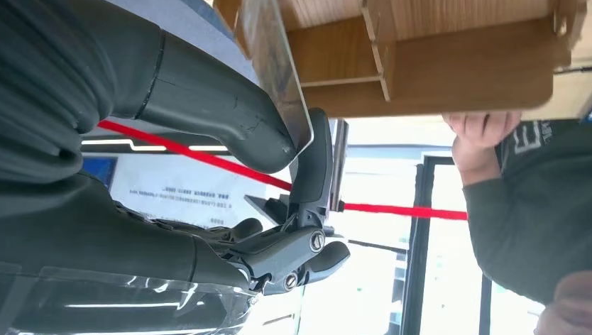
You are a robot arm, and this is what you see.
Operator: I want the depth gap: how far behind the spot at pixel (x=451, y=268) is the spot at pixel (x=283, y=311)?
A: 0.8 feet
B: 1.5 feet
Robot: B
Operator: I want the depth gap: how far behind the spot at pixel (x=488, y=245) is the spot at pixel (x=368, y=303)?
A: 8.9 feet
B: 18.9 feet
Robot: A
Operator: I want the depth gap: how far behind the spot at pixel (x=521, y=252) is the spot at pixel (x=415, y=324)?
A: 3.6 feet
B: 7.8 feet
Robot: B
